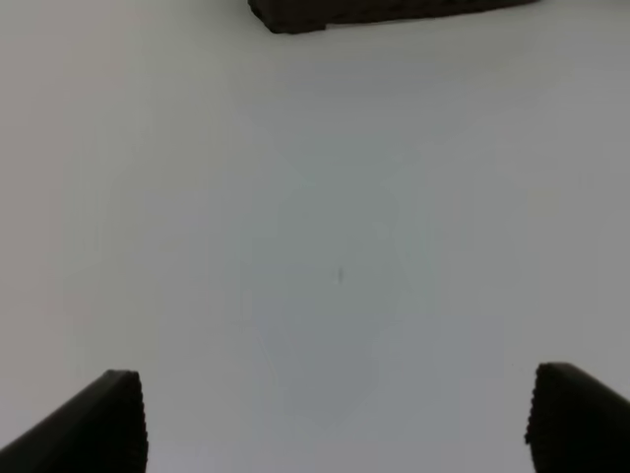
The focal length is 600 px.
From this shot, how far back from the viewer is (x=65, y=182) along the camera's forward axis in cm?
44.7

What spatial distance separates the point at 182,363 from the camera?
1.356 feet

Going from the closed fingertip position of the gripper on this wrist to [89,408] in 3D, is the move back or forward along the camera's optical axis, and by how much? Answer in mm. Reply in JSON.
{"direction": "back", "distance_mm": 22}

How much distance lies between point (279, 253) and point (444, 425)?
0.17m

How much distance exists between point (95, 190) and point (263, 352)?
0.569 feet

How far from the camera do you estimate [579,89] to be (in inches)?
18.69

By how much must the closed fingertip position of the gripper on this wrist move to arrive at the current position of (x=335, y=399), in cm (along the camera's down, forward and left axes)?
(7.9, 28.5, -0.7)

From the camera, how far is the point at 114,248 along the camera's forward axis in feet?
1.43

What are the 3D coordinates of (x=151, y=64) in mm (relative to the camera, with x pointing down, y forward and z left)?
(-138, 474, 133)

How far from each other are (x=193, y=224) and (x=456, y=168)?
7.97 inches

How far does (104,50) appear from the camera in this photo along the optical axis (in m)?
0.48

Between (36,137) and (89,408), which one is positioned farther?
(36,137)

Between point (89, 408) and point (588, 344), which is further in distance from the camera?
point (588, 344)

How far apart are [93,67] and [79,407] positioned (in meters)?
0.43

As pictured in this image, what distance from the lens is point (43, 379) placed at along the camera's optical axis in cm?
40.9

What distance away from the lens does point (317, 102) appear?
46.8cm

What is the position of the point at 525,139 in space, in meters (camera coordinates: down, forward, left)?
(-0.078, 0.464, -0.158)

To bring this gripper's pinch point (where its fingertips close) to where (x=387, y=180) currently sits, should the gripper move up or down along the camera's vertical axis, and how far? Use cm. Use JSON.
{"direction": "up", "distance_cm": 7.5}

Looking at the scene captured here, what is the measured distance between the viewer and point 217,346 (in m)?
0.42

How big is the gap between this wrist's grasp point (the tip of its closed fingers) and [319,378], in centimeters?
29.6

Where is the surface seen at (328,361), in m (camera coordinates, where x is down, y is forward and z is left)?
(0.084, 0.416, -0.006)

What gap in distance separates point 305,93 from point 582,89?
0.715 ft

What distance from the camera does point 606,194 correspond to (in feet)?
1.50

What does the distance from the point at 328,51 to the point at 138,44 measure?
0.15 meters
